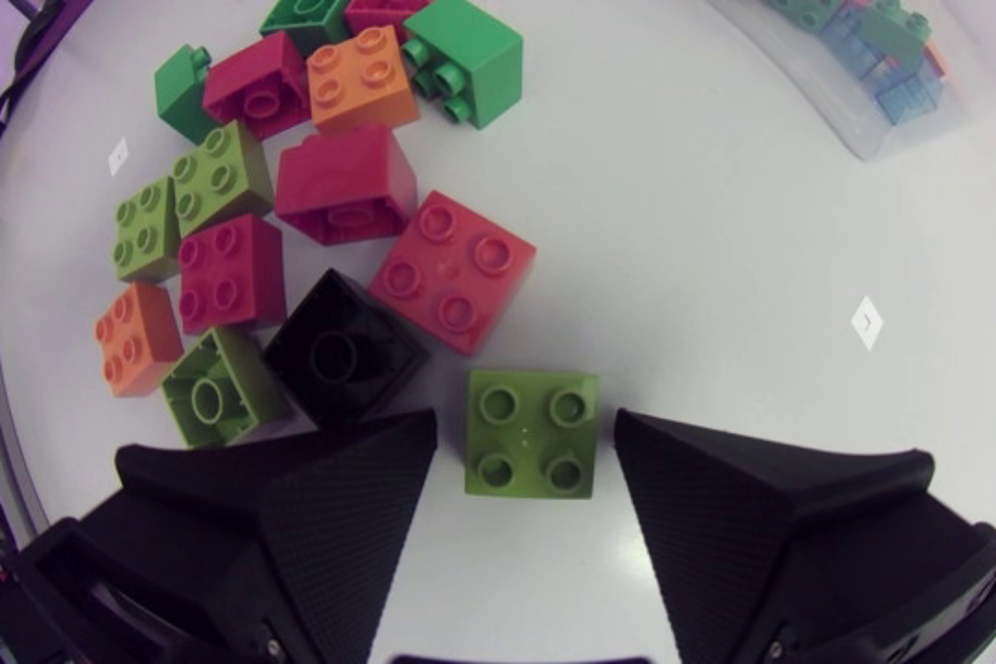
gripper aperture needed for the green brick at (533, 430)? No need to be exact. Approximately 0.03 metres.
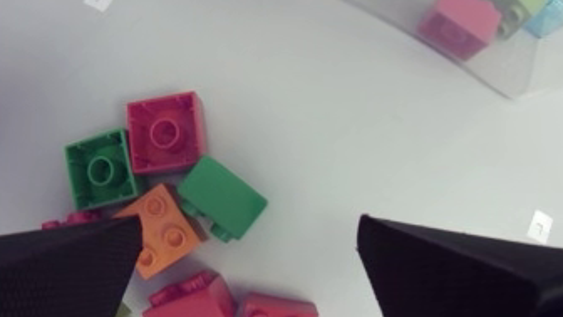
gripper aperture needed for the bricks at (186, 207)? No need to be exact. Approximately 0.02 metres.
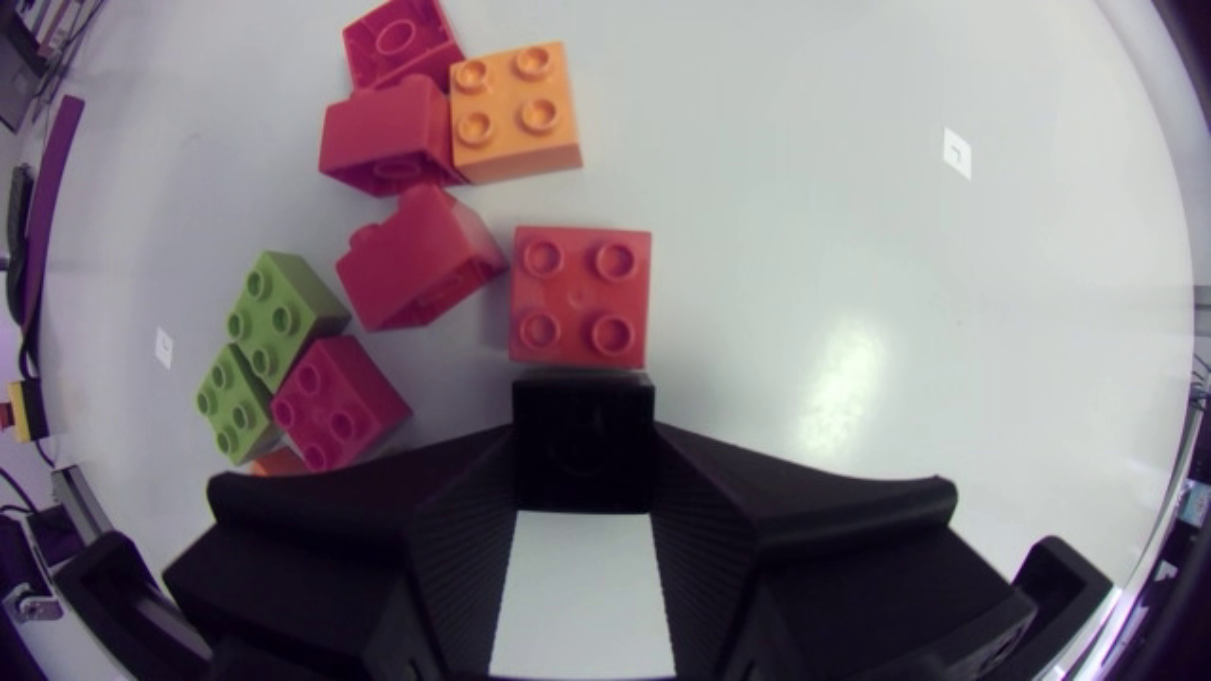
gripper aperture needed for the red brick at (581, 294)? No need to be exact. Approximately 0.03 metres.
